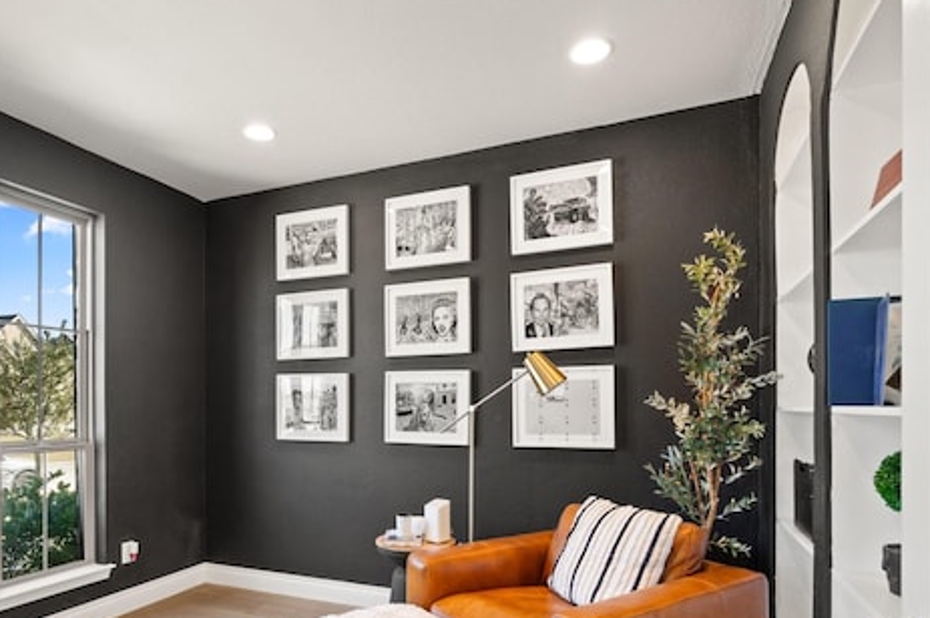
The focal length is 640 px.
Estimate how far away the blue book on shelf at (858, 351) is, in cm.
151.0
